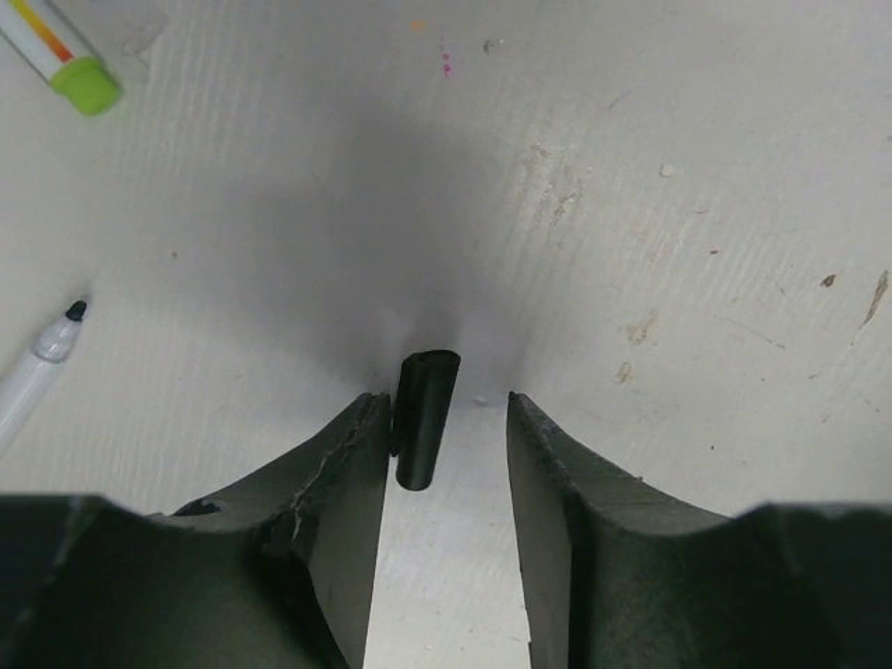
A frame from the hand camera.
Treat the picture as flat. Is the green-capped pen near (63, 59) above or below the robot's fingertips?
above
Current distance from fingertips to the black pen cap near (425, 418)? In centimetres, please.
about 0.7 centimetres
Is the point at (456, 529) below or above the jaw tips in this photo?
below
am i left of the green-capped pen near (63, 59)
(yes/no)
no
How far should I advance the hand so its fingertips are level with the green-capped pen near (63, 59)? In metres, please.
about 0.028 metres
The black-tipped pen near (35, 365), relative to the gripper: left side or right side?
left
